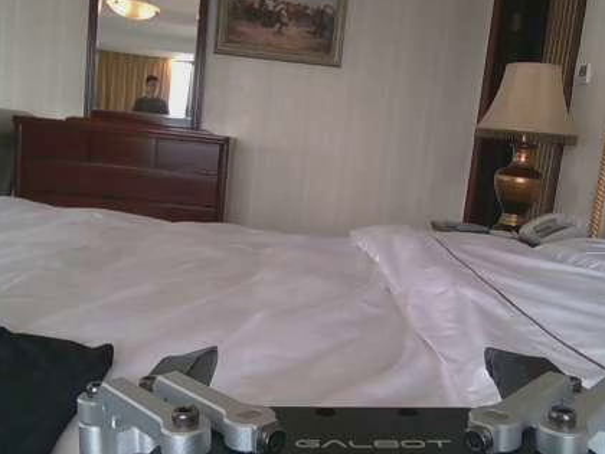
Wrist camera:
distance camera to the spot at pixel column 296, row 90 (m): 3.639
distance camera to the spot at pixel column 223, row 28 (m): 3.551
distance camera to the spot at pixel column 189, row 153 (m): 3.194
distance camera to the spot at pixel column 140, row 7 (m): 3.483
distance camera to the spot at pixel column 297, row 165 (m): 3.712
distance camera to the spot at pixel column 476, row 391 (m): 0.648
